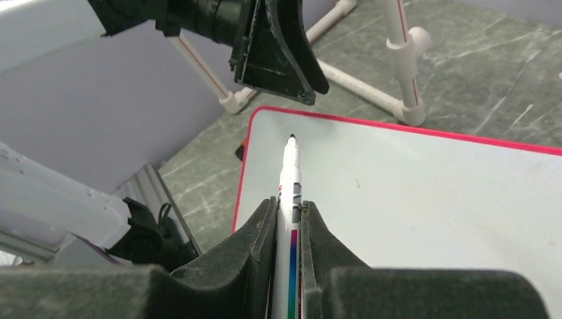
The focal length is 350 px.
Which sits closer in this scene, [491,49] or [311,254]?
[311,254]

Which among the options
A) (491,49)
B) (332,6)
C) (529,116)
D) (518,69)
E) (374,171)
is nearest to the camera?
(374,171)

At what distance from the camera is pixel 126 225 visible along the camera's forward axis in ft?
1.687

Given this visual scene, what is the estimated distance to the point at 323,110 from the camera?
27.12 inches

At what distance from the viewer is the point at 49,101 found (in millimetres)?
665

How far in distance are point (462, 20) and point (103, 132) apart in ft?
2.478

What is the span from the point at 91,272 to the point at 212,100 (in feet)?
2.686

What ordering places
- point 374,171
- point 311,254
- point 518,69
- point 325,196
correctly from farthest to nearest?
point 518,69
point 325,196
point 374,171
point 311,254

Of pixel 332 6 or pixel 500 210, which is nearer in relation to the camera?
pixel 500 210

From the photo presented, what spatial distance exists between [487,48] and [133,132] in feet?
2.367

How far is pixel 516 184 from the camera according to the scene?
284mm

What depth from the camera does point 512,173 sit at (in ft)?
0.939

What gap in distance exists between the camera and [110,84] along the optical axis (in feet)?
2.304

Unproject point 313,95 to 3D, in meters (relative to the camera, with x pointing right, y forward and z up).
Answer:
(0.035, 0.379, 0.069)

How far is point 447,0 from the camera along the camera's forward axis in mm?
714

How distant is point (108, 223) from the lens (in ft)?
1.636

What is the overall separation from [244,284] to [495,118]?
565 millimetres

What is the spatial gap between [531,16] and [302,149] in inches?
19.73

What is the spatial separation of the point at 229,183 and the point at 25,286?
0.662 metres

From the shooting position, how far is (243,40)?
352mm

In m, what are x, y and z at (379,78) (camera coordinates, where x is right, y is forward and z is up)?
(0.191, 0.674, 0.157)

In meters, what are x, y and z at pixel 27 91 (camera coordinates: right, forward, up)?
(-0.440, 0.637, 0.118)
